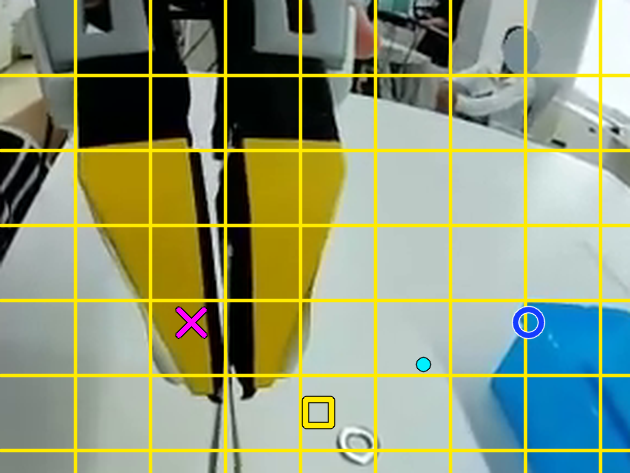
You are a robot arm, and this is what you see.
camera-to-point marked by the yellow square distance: 198 millimetres
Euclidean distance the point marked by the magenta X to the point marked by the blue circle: 196 millimetres
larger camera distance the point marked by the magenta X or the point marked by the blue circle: the point marked by the blue circle
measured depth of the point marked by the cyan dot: 245 millimetres
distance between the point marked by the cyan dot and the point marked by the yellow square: 76 millimetres
